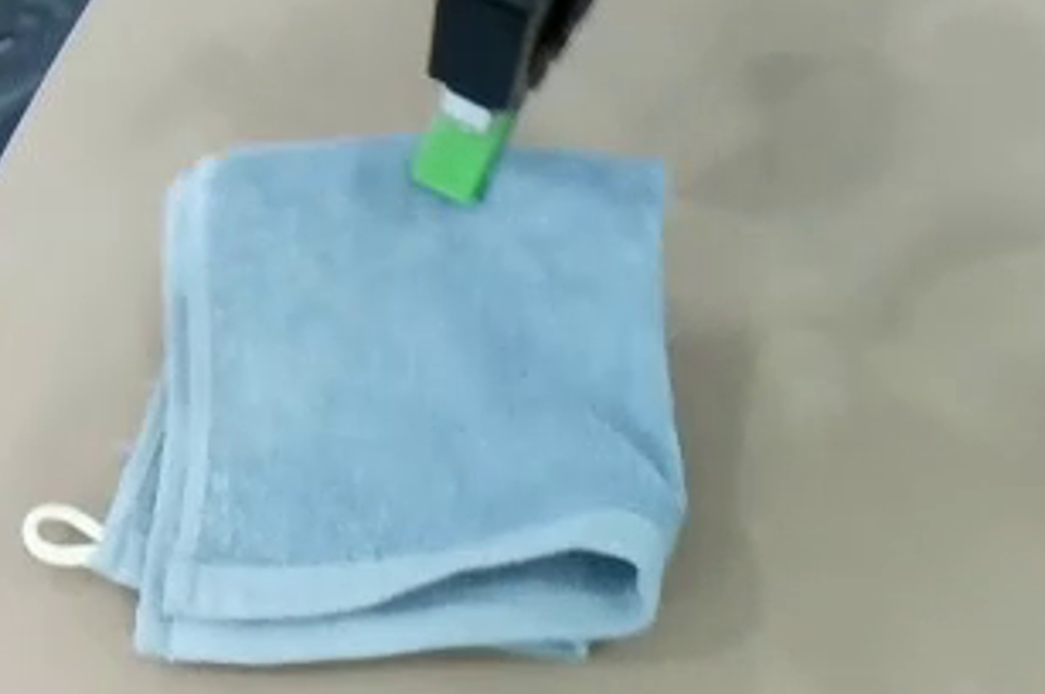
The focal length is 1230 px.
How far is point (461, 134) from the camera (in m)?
0.361
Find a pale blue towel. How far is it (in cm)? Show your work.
Position in the image: (410, 399)
Edge pixels: (377, 138), (396, 655)
Size in the image = √((396 − 377)² + (655 − 138)²) = 517 px
Physical size ≈ 16.5 cm
Depth = focal length × physical size ÷ size in the image = 1230 × 16.5 ÷ 517 = 39.3 cm
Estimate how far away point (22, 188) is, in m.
0.478
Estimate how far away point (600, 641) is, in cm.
37.5
